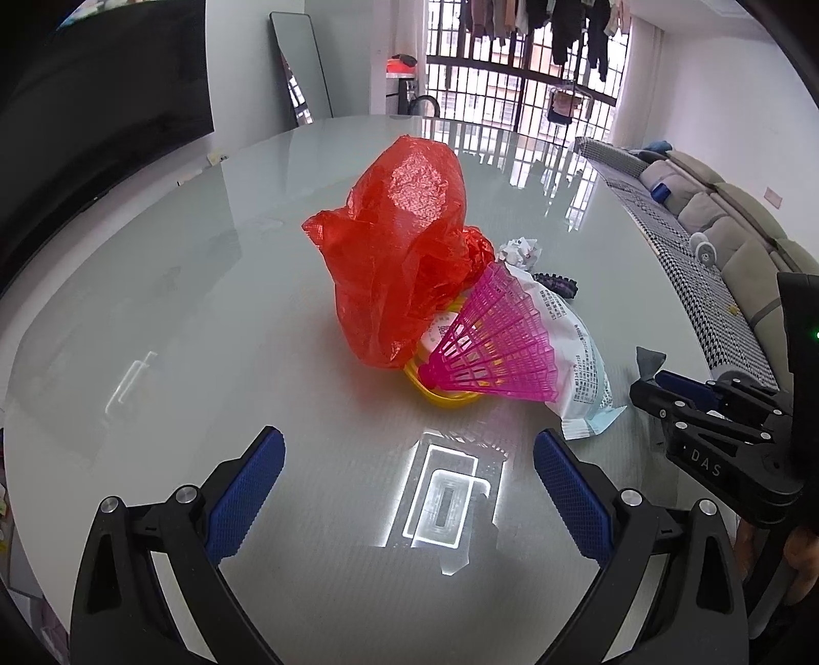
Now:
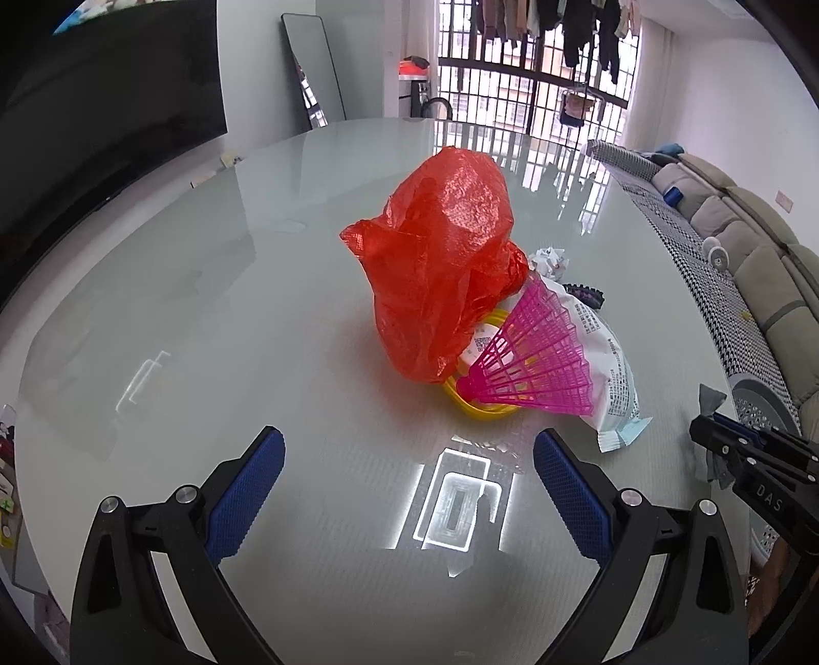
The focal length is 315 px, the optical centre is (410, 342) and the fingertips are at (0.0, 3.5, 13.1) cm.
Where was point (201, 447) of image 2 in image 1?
[187, 448]
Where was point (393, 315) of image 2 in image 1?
[351, 303]
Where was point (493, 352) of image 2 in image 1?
[453, 339]
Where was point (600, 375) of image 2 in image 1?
[565, 361]
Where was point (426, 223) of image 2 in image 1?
[377, 210]
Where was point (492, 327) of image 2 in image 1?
[454, 314]
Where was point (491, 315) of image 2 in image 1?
[454, 303]
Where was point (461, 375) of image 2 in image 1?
[423, 362]
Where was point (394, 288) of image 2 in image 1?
[352, 276]
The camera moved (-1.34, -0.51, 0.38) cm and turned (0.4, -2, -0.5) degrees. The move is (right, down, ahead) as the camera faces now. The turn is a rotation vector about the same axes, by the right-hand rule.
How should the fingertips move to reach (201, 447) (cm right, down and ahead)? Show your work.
Match in image 1: (187, 448)
Lens distortion: too large to triangulate
Depth by eye ≈ 15.1 cm
Right of the camera ≈ -12.6 cm
Down from the camera ≈ 6.3 cm
From the fingertips = (right, down, depth) - fingertips = (-12.6, 6.3, 15.1) - (0.0, 3.5, 13.1) = (-12.6, 2.8, 2.0) cm
Between the fingers? no
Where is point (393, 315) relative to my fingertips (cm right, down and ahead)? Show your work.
Match in image 1: (351, 303)
Lens distortion: small
Corrected for the turn = (351, 303) rotated by (-0.4, 2, 0.5) degrees = (363, 305)
Shift in x = 363 - 393 = -30 px
Pixels from centre = 363 - 410 = -47 px
Depth = (focal length × move right - pixels from centre × move ahead) / shift = (315 × (-1.34) - (-47) × 0.38) / (-30) = (-422.1 - (-17.86)) / (-30) = -404.24 / (-30) = 13.5 cm
Right of the camera = (x - centre x) × depth / focal length = (393 - 410) × 13.5 / 315 = -0.7 cm
Down from the camera = (y - centre y) × depth / focal length = (315 - 342) × 13.5 / 315 = -1.2 cm
From the fingertips = (right, down, depth) - fingertips = (-0.7, -1.2, 13.5) - (0.0, 3.5, 13.1) = (-0.7, -4.7, 0.4) cm
Between the fingers? no
